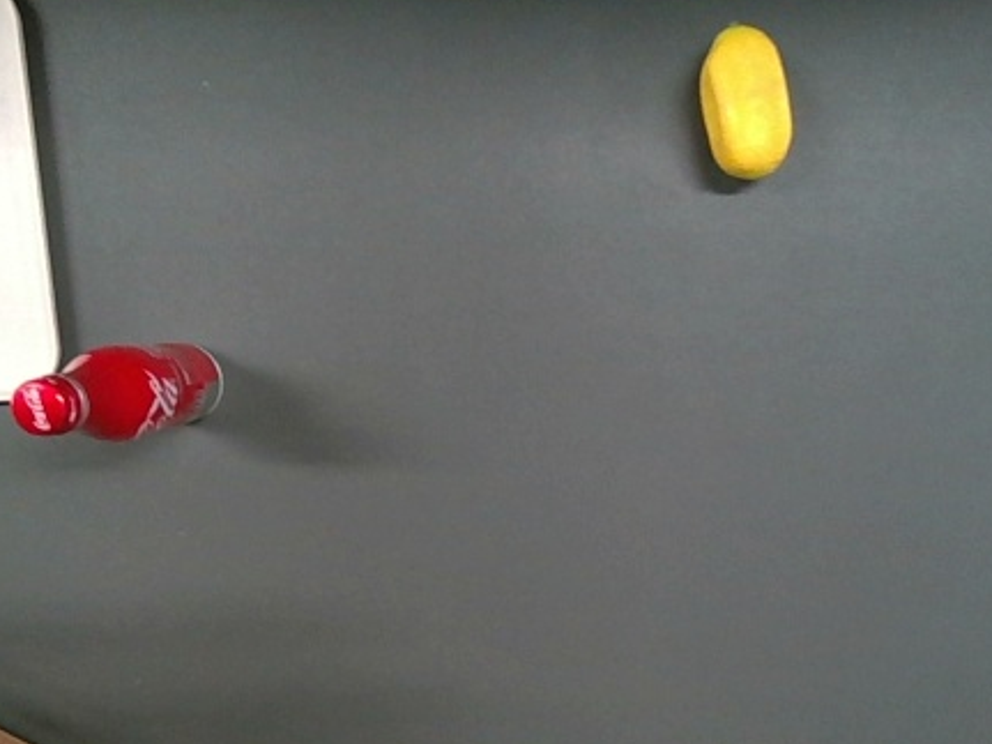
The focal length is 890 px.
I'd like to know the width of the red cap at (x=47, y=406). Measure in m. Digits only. 0.032
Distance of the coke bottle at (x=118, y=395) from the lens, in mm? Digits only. 435
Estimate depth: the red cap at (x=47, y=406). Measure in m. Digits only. 0.406
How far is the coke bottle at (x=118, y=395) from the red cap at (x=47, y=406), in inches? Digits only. 1.5
